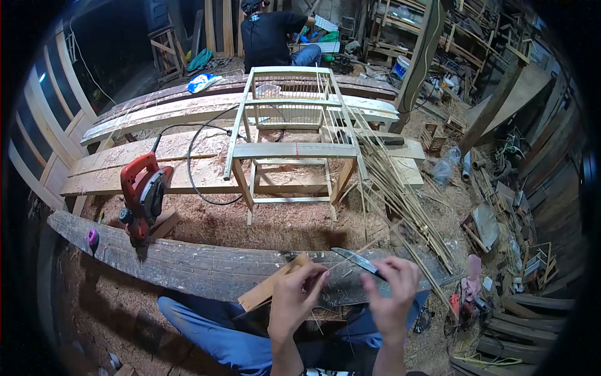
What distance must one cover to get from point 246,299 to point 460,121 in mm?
2549

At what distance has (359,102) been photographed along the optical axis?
0.751 m

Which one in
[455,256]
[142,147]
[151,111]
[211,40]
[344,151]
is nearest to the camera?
[344,151]

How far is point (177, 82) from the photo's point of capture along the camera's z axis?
7.013ft

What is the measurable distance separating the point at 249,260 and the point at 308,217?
21.93 inches

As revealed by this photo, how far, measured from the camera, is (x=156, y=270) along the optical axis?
1.160 ft

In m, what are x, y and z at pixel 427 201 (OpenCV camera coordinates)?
(0.902, 0.075, 1.166)

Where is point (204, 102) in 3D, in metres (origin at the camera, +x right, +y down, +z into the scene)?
(-0.430, -0.393, 0.711)

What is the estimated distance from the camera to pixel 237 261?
39.5 centimetres

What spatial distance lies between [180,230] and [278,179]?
0.624 m

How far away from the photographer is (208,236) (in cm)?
79.6

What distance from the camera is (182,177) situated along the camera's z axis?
51.8 centimetres

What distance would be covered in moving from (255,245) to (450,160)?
5.039 feet

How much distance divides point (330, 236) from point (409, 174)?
18.50 inches

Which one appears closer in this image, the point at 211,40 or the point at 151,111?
the point at 151,111

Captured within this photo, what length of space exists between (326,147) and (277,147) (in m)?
0.081

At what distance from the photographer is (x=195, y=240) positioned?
78.7 centimetres

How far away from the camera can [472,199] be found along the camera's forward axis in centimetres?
118.6

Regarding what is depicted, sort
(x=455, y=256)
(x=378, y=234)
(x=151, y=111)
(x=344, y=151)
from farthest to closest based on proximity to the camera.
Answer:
1. (x=378, y=234)
2. (x=151, y=111)
3. (x=455, y=256)
4. (x=344, y=151)

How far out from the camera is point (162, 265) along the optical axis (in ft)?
1.192

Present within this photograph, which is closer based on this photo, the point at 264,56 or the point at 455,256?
the point at 455,256

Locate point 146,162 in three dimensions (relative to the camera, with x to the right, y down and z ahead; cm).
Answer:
(-45.0, -8.3, 42.1)
